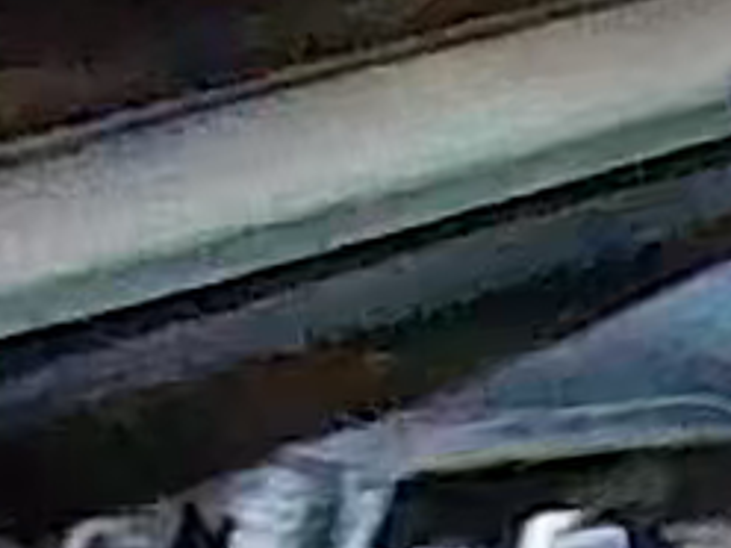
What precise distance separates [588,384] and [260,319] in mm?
104

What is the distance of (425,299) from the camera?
377mm

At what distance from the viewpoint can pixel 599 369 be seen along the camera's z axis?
0.446m

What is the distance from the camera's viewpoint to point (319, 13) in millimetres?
368

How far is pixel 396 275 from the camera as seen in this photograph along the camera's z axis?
0.373m

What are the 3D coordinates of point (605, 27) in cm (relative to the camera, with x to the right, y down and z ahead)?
(3.9, -4.0, 37.1)

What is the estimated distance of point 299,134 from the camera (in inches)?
14.19

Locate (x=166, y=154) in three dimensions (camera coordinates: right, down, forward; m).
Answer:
(-0.031, -0.018, 0.356)

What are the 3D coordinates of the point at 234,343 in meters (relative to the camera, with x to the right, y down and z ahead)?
(-0.021, 0.011, 0.362)

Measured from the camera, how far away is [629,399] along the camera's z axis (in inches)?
17.63

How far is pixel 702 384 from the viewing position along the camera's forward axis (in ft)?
1.467

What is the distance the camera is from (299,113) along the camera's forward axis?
0.363 m

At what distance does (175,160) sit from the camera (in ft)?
1.166
